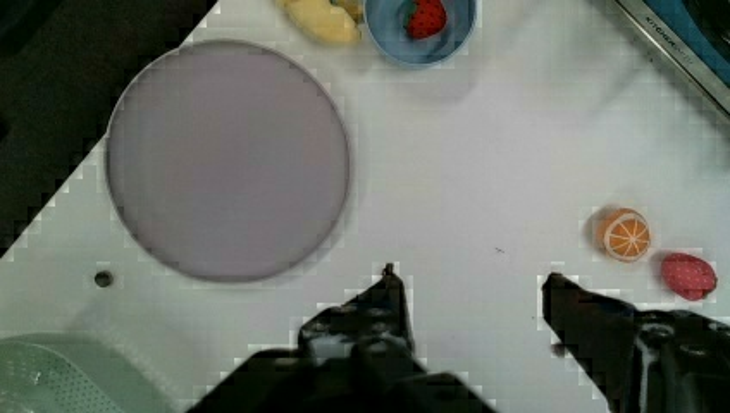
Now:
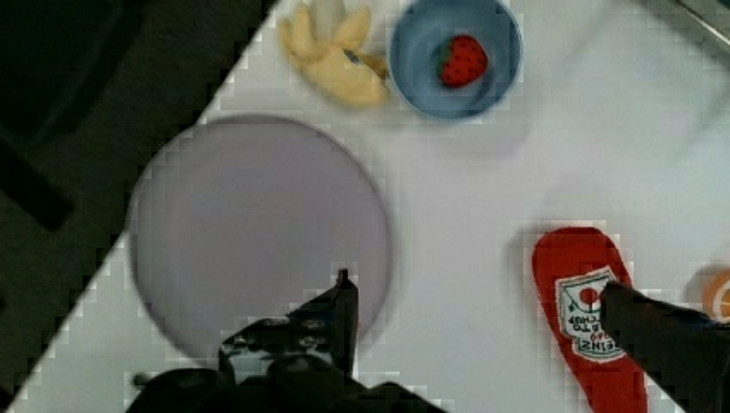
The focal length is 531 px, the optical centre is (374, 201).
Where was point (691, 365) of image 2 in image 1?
on the gripper
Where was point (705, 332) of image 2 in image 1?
on the gripper
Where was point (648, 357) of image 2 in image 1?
on the gripper
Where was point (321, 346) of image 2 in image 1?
on the gripper
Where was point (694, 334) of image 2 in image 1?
on the gripper
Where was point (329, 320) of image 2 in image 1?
on the gripper
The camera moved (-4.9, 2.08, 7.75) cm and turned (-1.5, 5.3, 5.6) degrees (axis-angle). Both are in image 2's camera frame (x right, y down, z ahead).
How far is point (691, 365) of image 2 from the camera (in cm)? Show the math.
Match in image 1: it moves with the camera, so can't triangulate
Depth by eye ≈ 12.7 cm
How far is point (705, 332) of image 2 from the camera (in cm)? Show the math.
Match in image 1: it moves with the camera, so can't triangulate
Depth by eye ≈ 12.5 cm
